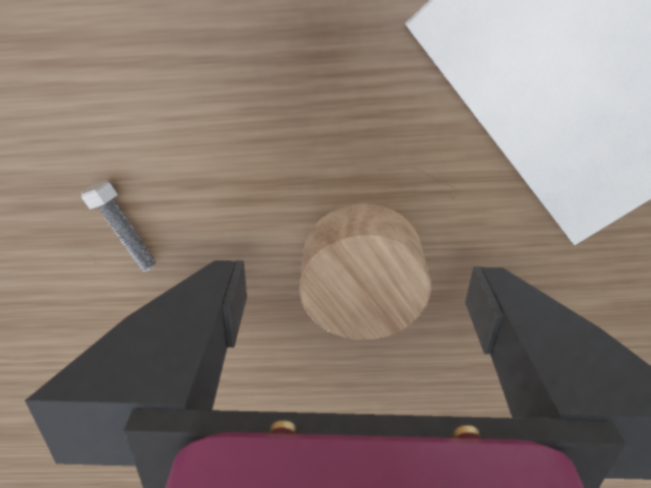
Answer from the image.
viewer distance to the cylinder near column 363, row 272: 5.6 inches
farther from lens, the bolt near column 119, row 222 or the point at column 291, row 338: The point at column 291, row 338
depth of the point at column 125, row 312: 7.2 inches
more distant: the point at column 131, row 249 or the tile near column 555, row 95: The point at column 131, row 249
viewer distance to the point at column 606, row 289: 6.7 inches
